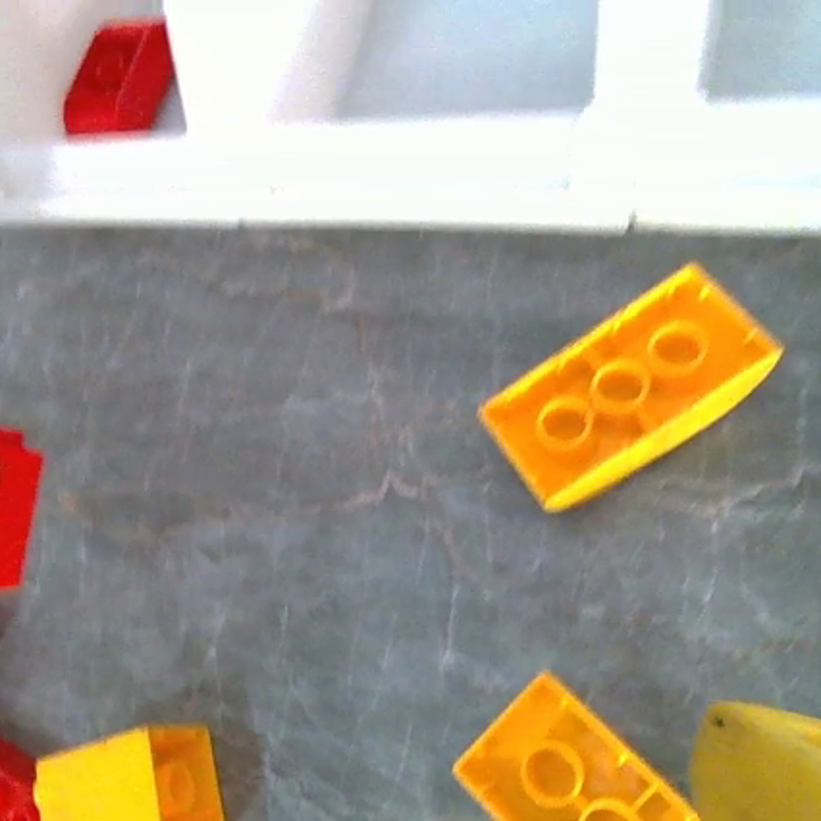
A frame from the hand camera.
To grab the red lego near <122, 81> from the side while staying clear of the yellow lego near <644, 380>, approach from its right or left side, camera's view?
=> Left.
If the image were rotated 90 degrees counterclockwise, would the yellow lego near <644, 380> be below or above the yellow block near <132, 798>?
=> Above.
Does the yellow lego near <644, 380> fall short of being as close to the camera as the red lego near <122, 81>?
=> No.
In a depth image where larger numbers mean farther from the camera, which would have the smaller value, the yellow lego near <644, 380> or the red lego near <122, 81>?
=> The yellow lego.
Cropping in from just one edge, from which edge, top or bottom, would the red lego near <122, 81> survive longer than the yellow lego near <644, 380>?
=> Bottom.
